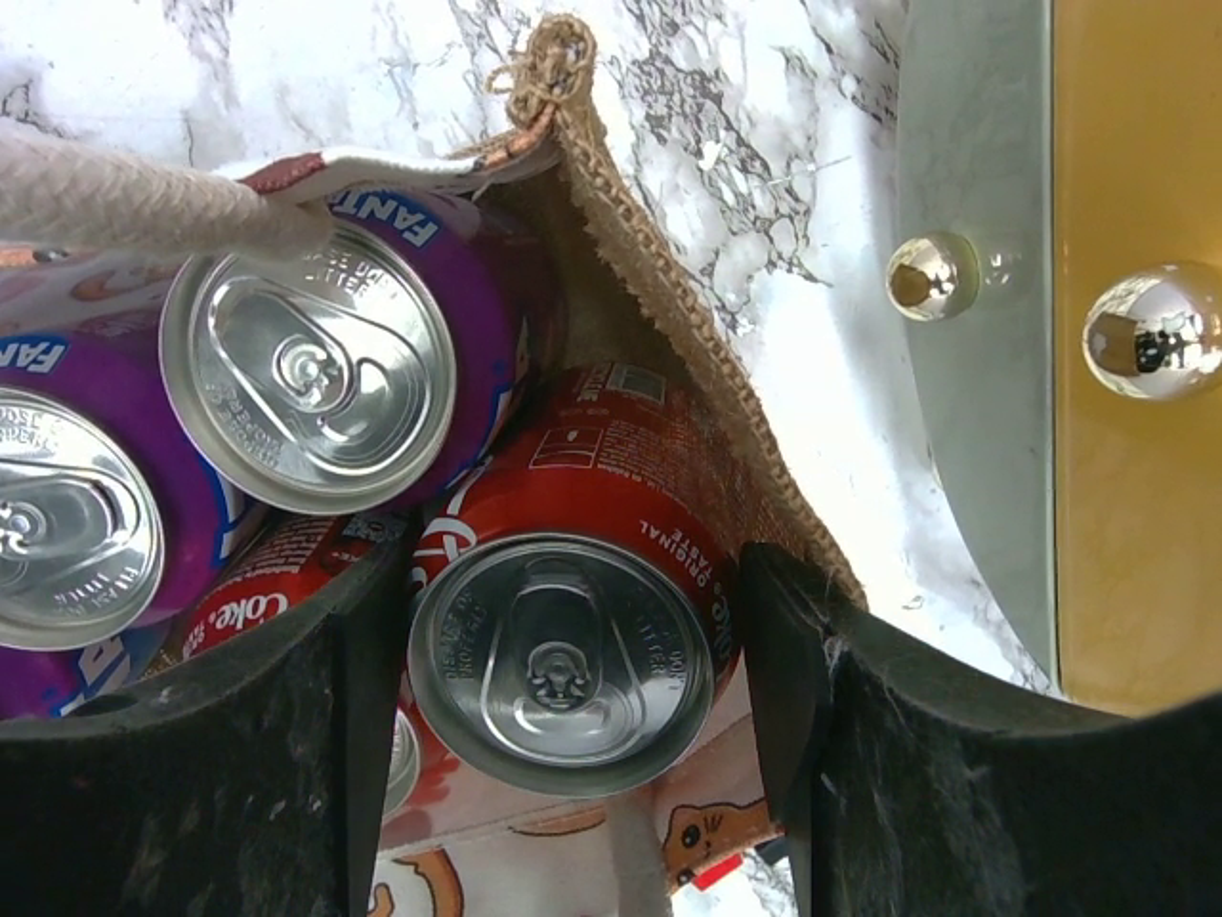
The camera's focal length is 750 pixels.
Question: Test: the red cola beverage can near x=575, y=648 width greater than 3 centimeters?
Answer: yep

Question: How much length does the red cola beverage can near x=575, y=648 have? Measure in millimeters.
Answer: It's 88 millimeters long.

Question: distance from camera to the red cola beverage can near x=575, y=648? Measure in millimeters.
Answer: I'd say 124 millimeters.

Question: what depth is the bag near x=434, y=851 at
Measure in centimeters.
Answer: 16.1 centimeters, roughly.

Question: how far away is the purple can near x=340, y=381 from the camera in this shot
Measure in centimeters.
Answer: The depth is 12.6 centimeters.

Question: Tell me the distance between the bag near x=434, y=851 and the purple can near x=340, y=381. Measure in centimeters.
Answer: They're about 10.4 centimeters apart.

